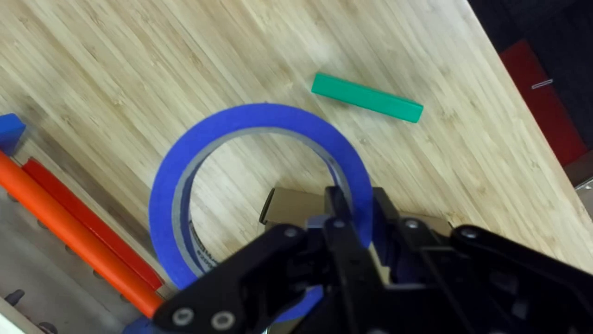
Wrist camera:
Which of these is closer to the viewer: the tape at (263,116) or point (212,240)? Pretty sure it's the tape at (263,116).
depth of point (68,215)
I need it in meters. 0.302 m or so.
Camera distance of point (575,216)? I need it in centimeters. Approximately 32.3 cm.
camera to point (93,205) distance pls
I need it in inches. Approximately 14.3 in.
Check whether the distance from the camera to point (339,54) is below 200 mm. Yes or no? no
